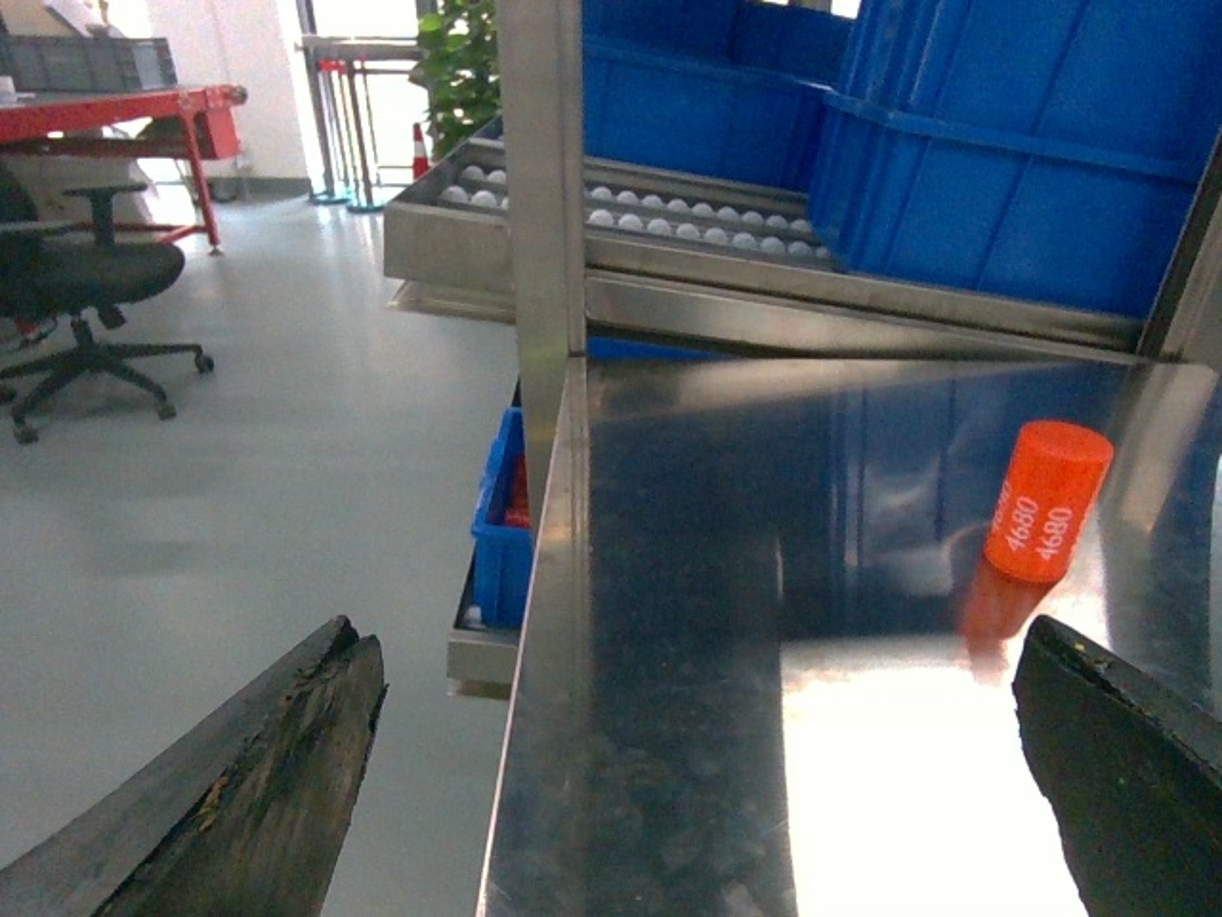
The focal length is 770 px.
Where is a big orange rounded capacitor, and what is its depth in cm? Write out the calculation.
Pixel: (1058, 467)
Edges: (1021, 577), (1072, 425)
Size in the image = √((1072 − 1021)² + (577 − 425)²) = 160 px
Real size ≈ 9.2 cm
Distance = focal length × real size ÷ size in the image = 770 × 9.2 ÷ 160 = 44.3 cm
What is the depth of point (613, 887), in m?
0.277
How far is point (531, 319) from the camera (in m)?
0.722
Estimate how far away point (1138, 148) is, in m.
0.741
